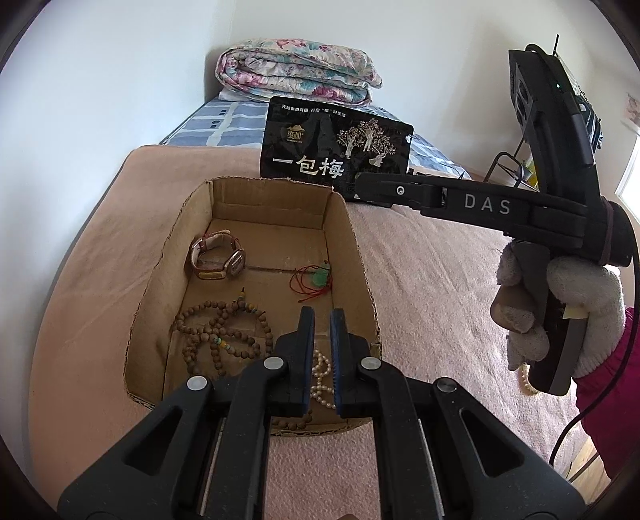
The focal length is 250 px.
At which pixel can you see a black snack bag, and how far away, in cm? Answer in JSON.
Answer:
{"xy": [334, 144], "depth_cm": 35.5}

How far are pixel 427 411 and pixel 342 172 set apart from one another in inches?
14.22

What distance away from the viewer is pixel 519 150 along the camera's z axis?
1.36 meters

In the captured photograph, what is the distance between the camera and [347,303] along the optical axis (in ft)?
0.73

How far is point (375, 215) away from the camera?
39.8 centimetres

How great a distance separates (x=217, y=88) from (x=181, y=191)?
37.40 inches

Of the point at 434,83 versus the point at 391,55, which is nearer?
the point at 391,55

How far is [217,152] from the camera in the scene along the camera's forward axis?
0.44m

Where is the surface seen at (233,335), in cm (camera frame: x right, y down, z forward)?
(-7.6, 7.3, 19.8)

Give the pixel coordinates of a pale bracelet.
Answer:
[527,380]

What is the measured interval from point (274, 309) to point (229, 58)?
1.02 metres

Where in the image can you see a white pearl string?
(322,388)

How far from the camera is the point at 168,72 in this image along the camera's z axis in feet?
1.41

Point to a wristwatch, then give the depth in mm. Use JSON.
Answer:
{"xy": [218, 256], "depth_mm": 260}

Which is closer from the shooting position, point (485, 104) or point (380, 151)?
point (380, 151)

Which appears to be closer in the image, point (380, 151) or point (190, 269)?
point (190, 269)

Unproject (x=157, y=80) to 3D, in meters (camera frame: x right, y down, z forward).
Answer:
(-0.401, -0.424, 0.393)

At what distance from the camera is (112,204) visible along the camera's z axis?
0.929 ft

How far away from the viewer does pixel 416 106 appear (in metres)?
1.48

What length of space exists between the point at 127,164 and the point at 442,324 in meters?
0.59

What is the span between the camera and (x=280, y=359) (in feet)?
0.26

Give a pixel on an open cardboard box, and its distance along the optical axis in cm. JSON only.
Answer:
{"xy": [356, 256], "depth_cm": 22.5}

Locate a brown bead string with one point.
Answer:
(224,336)
